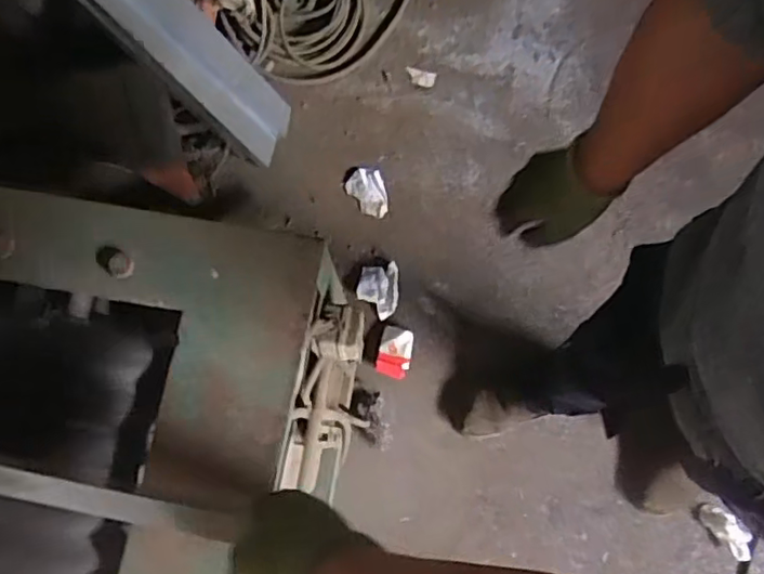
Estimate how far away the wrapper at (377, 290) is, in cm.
143.4
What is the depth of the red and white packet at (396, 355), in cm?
143.1
